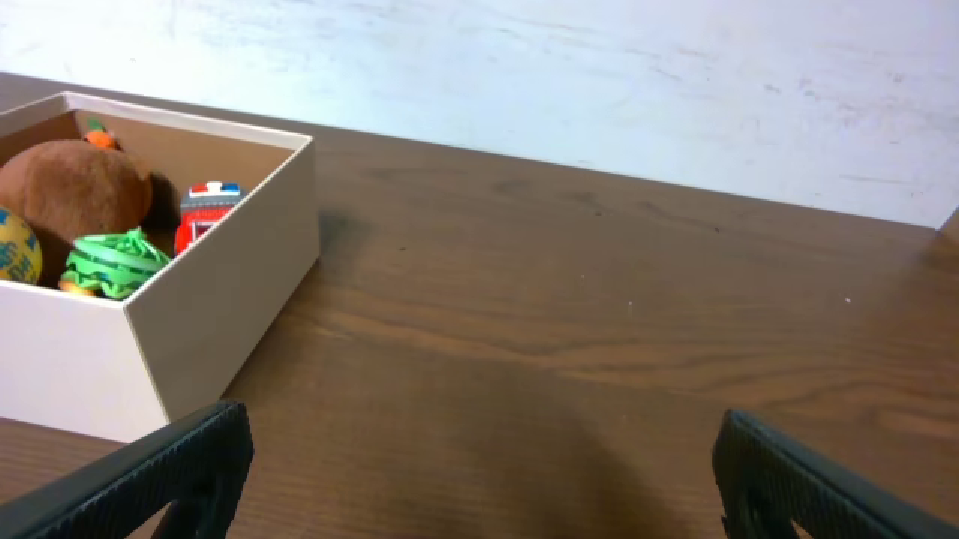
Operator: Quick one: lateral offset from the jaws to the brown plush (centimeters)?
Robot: 23.4 cm to the left
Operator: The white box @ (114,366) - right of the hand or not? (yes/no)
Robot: No
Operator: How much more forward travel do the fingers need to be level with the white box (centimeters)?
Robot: 9.8 cm
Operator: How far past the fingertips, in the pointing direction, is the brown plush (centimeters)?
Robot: 20.0 cm
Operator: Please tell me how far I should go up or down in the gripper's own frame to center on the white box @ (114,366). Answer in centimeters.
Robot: 5.4 cm down
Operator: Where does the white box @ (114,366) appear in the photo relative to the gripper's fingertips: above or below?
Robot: Above
